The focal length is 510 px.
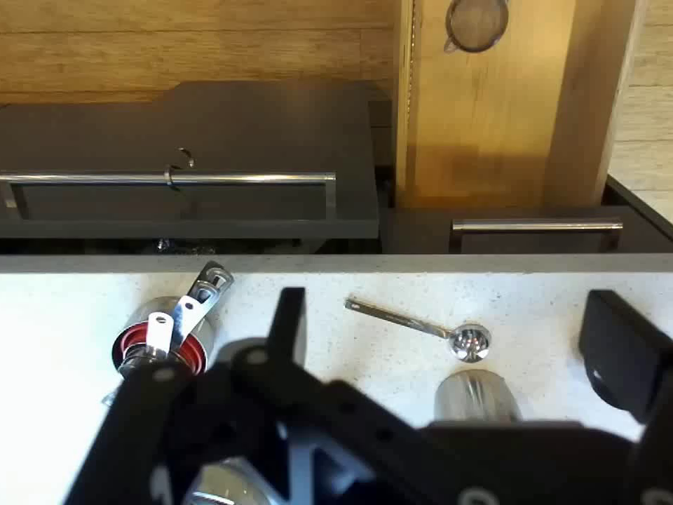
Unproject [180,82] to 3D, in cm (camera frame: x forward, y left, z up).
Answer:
(140.0, 42.1, 46.0)

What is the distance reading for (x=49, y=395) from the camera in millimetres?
552

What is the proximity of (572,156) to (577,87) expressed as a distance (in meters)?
0.091

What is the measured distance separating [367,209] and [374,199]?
0.092 feet

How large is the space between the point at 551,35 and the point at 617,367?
64.3cm

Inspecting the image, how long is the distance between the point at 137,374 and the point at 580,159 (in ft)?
2.297

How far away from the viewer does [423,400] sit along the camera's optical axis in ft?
1.762

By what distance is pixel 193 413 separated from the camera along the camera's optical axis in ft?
0.348

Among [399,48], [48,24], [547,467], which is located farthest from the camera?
[48,24]

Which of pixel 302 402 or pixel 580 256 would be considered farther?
pixel 580 256

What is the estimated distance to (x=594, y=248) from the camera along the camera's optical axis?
20.52 inches

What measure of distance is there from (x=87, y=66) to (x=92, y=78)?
3.1 cm

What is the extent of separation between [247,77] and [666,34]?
3.716ft

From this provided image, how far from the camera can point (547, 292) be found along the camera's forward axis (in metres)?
0.466

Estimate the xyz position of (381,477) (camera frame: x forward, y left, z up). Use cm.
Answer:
(7.6, -0.7, -3.4)

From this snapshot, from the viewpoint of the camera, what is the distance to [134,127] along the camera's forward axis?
80.5 centimetres

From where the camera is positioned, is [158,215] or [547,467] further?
[158,215]

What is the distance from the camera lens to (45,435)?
0.579 m

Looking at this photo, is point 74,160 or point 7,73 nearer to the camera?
point 74,160

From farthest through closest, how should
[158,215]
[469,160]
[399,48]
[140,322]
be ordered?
[469,160] > [399,48] > [158,215] > [140,322]

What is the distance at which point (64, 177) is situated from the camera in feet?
1.726

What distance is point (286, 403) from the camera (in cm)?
9.5

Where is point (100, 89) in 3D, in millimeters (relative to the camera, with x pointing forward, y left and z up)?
(1415, 641, 444)
